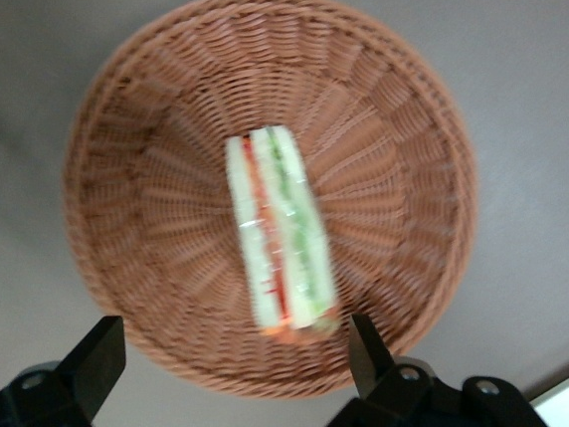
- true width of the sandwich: 52 mm
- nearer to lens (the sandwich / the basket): the sandwich
